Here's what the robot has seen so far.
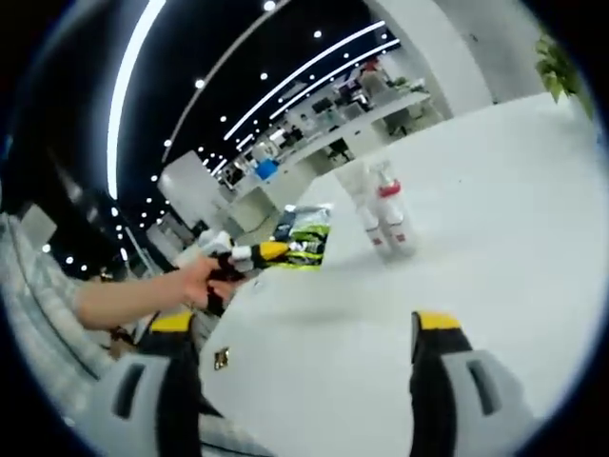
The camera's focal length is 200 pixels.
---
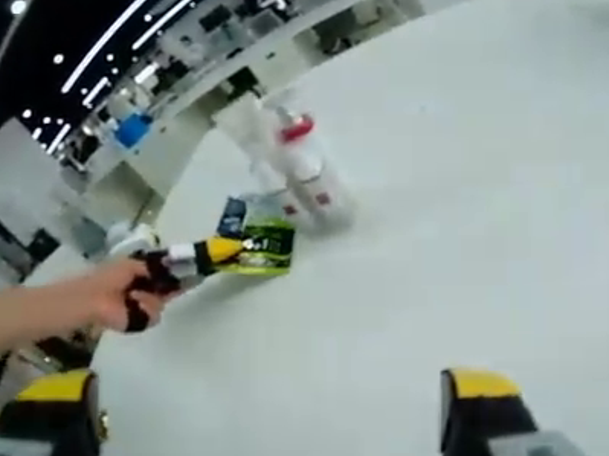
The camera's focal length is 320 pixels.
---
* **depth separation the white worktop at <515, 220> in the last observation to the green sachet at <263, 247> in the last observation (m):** 0.14
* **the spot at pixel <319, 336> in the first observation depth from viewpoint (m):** 0.31
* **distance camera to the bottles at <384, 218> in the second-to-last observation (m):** 0.31
